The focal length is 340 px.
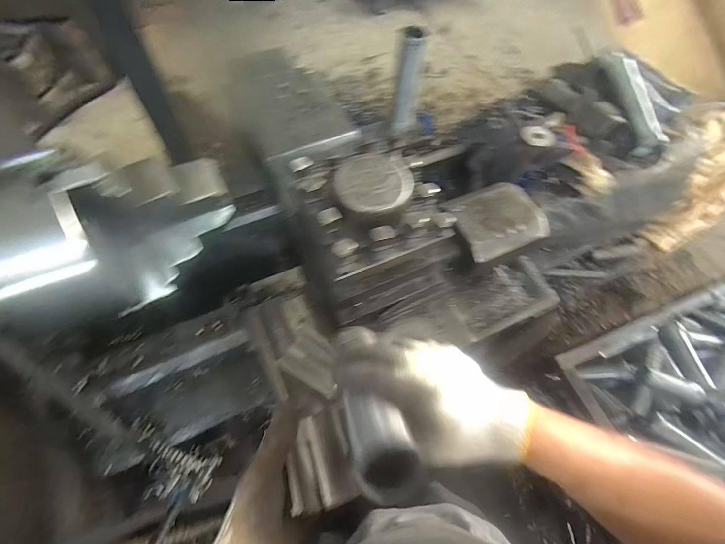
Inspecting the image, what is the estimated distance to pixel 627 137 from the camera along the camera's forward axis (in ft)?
2.18

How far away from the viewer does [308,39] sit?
2.19 metres

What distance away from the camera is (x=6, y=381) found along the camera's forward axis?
41.0 centimetres

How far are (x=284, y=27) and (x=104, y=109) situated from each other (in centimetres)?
122.5

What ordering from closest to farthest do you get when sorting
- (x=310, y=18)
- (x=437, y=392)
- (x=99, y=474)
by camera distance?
(x=437, y=392)
(x=99, y=474)
(x=310, y=18)

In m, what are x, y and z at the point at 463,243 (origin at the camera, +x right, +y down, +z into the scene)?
(0.151, -0.042, 0.511)

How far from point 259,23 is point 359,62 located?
67.3 centimetres

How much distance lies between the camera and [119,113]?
1.75 m

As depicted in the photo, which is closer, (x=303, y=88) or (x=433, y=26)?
(x=303, y=88)

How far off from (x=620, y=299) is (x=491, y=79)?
139.6 centimetres

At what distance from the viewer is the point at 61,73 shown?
69.01 inches

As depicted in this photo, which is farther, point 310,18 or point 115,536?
point 310,18

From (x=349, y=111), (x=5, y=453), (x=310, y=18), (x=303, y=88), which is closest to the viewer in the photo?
(x=5, y=453)

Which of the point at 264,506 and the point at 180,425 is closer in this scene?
the point at 264,506

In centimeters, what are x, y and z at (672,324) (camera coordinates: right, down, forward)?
(82.2, 13.9, 90.2)

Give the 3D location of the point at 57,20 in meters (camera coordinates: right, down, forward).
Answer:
(-1.508, -1.243, 1.682)

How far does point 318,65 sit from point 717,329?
7.302ft

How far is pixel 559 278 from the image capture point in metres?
0.93

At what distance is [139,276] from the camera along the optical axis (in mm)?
431

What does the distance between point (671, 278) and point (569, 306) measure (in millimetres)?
618

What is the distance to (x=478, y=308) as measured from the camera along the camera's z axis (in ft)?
1.81

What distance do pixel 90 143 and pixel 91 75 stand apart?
0.48 metres

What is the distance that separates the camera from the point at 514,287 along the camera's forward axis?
584 mm
